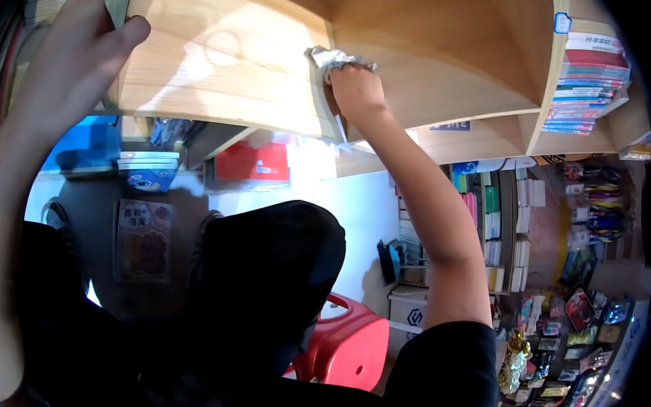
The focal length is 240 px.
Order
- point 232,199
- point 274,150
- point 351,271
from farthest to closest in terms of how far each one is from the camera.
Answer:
point 351,271 → point 232,199 → point 274,150

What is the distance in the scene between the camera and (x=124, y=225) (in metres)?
0.420

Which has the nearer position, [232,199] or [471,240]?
[471,240]

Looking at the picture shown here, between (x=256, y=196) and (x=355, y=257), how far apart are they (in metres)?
0.704

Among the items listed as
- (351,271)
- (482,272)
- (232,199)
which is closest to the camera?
(482,272)

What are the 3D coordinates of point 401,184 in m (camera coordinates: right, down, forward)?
(0.107, -0.026, 0.321)

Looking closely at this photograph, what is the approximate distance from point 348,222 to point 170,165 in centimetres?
97.9

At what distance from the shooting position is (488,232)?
47.97 inches

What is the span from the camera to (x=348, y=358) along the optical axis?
0.470 meters

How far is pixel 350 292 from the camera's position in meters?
1.224

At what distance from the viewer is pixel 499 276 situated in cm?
109.2

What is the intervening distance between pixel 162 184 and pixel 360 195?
1064mm

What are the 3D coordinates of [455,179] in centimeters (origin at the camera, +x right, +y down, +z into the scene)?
(81.6, -15.4, 132.5)

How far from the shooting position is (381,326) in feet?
1.884

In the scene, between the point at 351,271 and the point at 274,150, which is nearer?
the point at 274,150

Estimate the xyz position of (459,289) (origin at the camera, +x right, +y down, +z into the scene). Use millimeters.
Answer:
(166, 100, 243)

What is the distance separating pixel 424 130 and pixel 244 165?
0.582 m

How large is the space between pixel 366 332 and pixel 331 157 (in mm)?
884

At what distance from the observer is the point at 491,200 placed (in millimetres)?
1213

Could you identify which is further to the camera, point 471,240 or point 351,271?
point 351,271

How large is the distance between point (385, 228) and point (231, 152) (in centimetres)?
117.7

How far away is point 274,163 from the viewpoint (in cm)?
60.3

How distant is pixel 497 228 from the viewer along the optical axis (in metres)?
1.199
